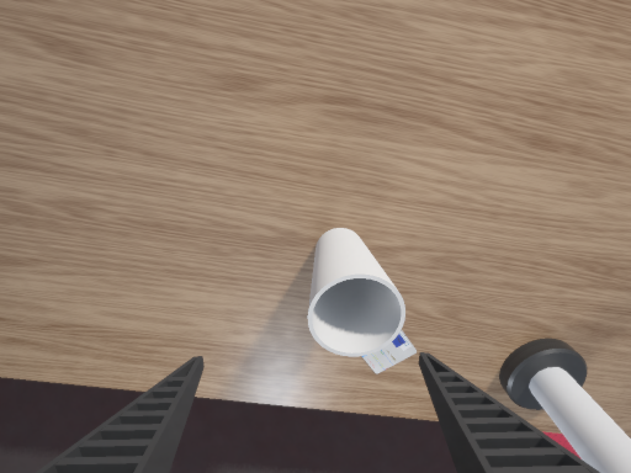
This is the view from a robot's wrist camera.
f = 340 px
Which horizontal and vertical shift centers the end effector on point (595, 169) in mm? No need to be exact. 262mm right / 41mm up
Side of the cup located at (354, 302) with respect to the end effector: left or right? Right
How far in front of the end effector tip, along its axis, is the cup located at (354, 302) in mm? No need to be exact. 141mm
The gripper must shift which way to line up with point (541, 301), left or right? Right
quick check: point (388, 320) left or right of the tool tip Right
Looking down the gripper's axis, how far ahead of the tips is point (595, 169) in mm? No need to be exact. 200mm
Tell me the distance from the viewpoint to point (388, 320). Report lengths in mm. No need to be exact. 250mm
